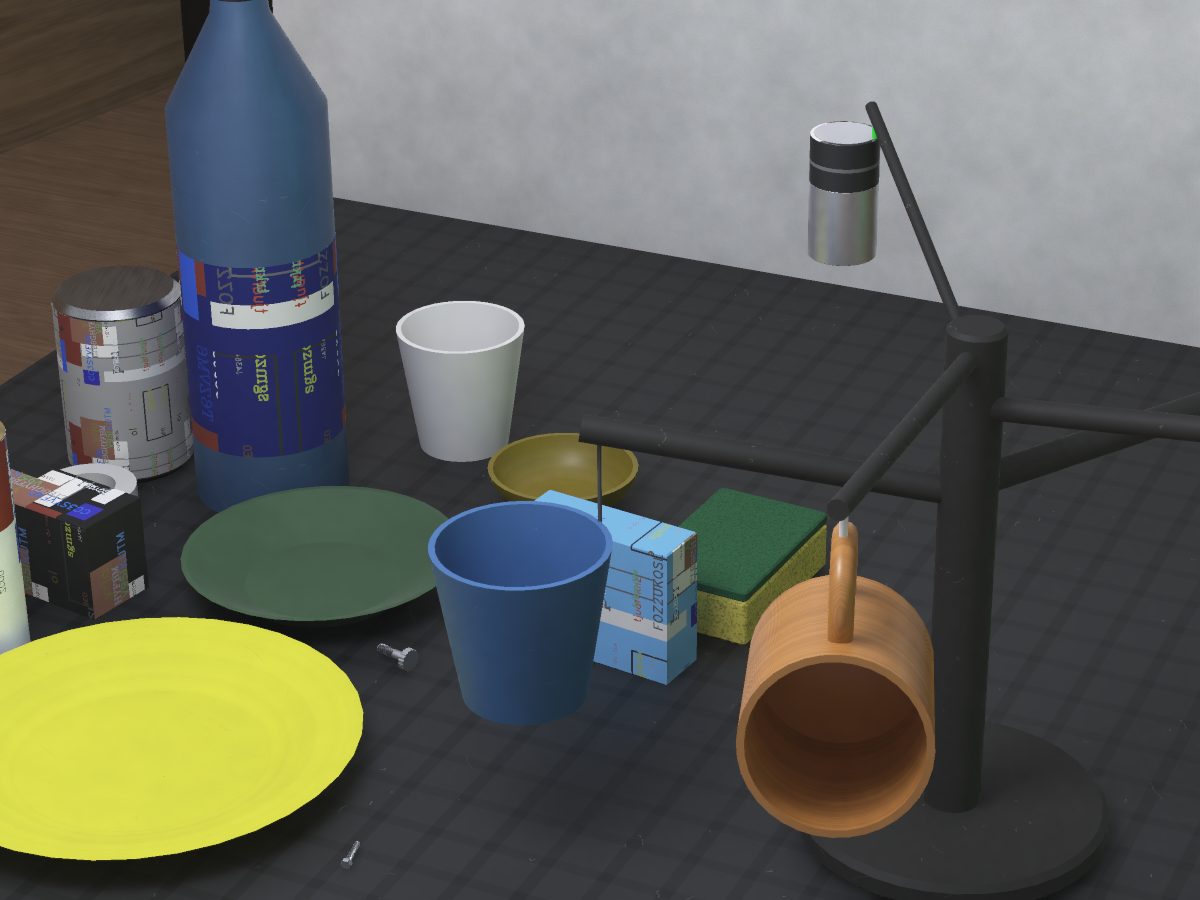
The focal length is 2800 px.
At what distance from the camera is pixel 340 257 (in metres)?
1.927

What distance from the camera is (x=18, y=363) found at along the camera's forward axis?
3.766 meters

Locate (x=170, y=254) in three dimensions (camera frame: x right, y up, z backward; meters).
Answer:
(-0.630, 0.287, -4.099)

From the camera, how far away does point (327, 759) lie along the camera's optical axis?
52.50 inches

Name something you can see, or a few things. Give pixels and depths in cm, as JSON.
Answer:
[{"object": "box", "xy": [77, 539], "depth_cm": 146.8}, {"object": "can", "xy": [123, 370], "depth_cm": 159.0}]

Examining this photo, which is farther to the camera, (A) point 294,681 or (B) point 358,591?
(B) point 358,591

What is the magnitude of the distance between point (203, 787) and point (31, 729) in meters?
0.105

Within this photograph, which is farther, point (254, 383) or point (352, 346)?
point (352, 346)

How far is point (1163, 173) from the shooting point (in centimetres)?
174.2

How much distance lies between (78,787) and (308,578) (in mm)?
221

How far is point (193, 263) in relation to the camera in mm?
1527

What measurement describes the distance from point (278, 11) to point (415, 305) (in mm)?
272

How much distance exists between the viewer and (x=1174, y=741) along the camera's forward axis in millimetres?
1370

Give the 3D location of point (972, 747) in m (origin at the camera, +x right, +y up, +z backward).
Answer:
(0.170, -0.136, -1.278)

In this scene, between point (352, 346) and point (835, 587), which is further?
point (352, 346)

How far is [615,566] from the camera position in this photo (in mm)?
1408

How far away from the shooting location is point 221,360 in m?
1.544

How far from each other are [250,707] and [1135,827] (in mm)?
437
